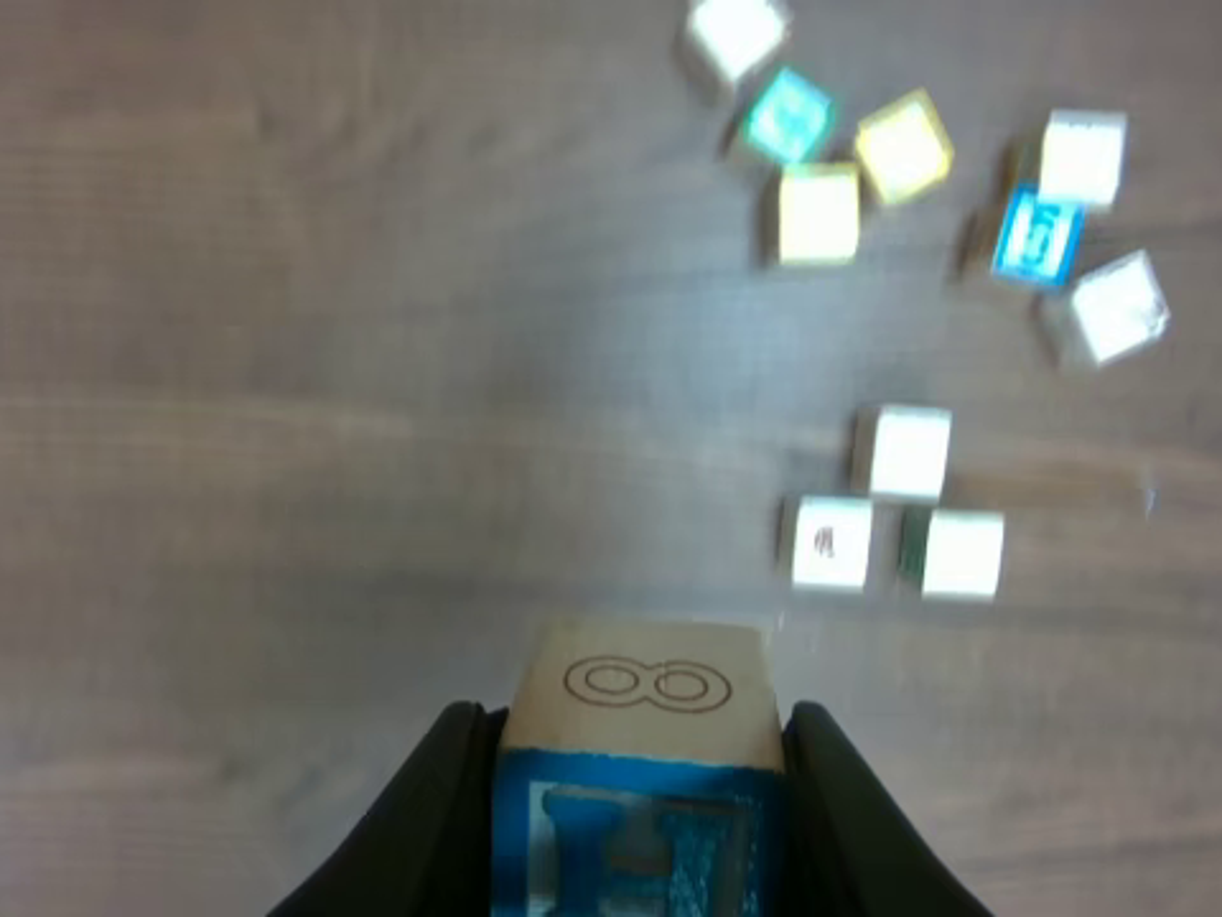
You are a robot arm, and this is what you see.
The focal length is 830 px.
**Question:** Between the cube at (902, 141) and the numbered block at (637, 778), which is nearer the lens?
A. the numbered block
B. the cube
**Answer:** A

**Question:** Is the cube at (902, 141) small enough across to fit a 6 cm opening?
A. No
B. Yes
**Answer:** B

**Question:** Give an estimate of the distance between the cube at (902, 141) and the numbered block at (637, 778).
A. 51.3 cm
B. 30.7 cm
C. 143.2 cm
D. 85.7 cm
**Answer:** B

